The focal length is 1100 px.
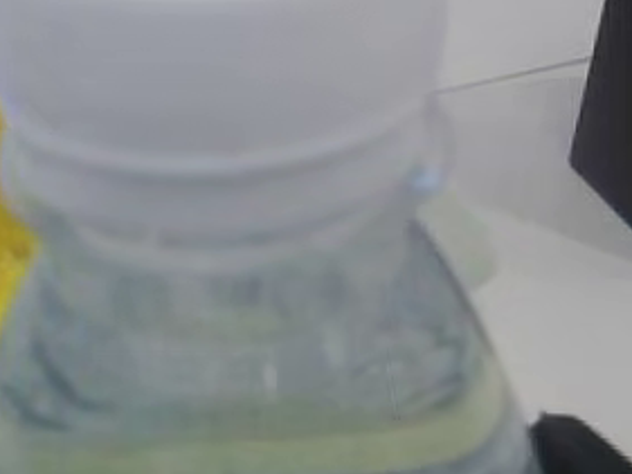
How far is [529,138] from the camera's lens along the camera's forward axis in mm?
407

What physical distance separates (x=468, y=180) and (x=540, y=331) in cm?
7.9

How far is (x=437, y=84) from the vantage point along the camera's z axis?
0.43 m

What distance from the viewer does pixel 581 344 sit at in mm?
316

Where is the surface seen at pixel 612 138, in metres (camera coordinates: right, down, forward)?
(0.095, -0.032, 0.364)

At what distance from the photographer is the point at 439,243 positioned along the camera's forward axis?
13.41 inches

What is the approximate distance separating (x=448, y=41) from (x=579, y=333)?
18.7 cm

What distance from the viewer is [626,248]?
355 millimetres

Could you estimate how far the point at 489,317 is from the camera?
12.72 inches

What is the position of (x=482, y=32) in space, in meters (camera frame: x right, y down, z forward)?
(0.071, -0.088, 0.481)

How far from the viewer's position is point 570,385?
30.2cm

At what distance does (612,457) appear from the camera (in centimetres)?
10.9

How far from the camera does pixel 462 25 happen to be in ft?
1.59

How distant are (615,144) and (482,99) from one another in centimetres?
7.7

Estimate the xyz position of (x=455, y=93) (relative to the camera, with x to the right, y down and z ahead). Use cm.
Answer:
(5.4, -5.6, 43.4)
